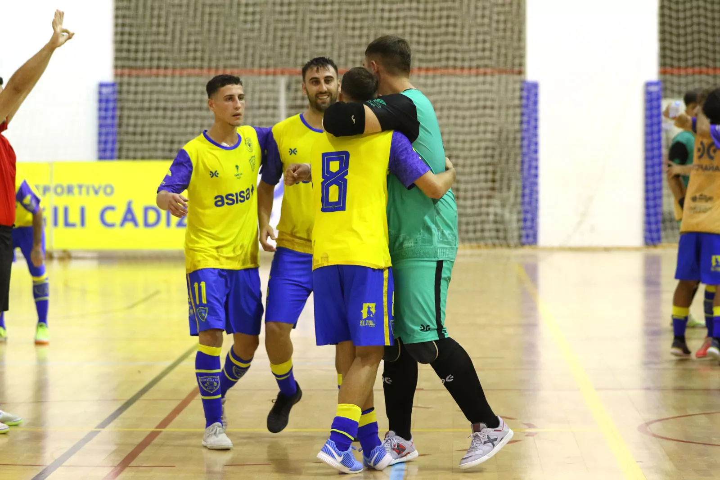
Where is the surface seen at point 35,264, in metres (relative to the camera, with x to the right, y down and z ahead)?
(-2.64, 0.20, 13.97)

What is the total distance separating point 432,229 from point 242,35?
28.3 meters

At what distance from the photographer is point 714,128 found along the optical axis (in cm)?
1140

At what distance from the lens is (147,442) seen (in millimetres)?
8453

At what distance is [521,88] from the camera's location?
108ft

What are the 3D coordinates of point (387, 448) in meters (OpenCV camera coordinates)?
(0.13, 0.95, 7.82)

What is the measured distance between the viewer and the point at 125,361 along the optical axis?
41.7ft

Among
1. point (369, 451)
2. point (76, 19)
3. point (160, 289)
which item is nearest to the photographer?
point (369, 451)

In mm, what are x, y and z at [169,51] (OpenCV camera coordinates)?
(-3957, -3915, 35656)

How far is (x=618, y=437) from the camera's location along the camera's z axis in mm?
8406

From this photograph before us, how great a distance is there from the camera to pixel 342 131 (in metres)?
7.09

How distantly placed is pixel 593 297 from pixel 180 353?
23.5ft

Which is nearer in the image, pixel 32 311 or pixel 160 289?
pixel 32 311

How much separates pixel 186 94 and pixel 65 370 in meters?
23.5

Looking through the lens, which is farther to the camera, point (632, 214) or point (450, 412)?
point (632, 214)

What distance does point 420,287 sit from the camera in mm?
7324

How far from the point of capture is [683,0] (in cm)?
3456

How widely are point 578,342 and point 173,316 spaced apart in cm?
480

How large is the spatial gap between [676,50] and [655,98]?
3716 mm

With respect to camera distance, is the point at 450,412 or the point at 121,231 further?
the point at 121,231

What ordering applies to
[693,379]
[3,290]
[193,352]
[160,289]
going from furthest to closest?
[160,289]
[193,352]
[693,379]
[3,290]

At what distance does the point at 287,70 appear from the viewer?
3391cm

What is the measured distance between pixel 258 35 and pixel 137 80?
2.68 metres
